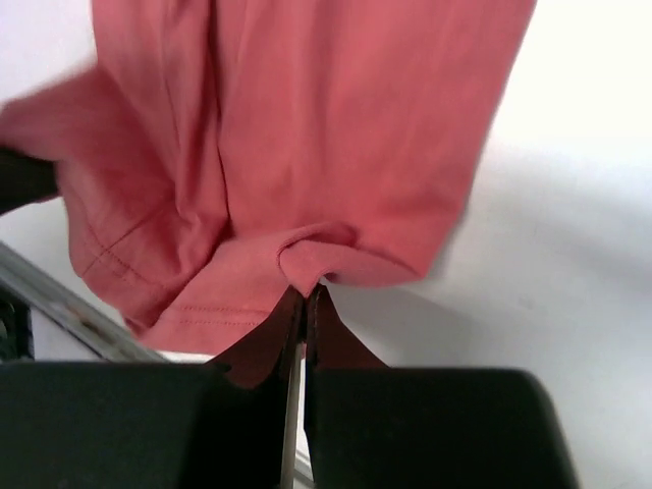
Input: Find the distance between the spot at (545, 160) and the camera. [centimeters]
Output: ~15.3cm
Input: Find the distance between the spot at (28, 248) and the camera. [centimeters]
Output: ~34.5cm
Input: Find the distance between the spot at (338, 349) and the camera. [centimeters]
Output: ~8.4cm
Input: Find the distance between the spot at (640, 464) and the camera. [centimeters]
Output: ~16.4cm
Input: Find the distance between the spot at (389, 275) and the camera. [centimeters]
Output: ~17.1cm
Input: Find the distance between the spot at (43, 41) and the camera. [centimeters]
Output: ~27.0cm
